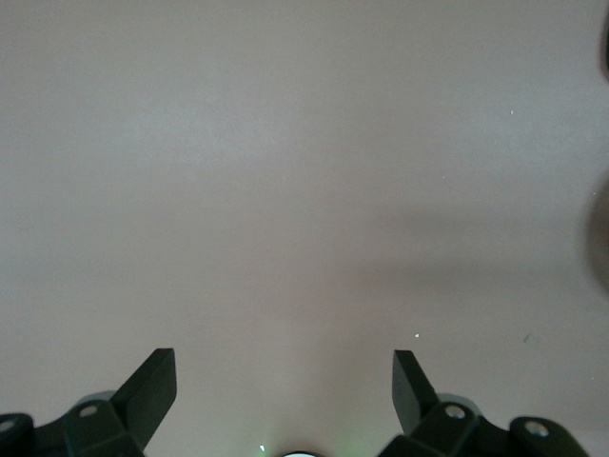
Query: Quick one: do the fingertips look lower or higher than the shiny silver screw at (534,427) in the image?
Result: higher
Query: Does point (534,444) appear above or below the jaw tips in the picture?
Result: below
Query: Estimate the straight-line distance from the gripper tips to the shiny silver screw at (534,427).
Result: around 99 millimeters
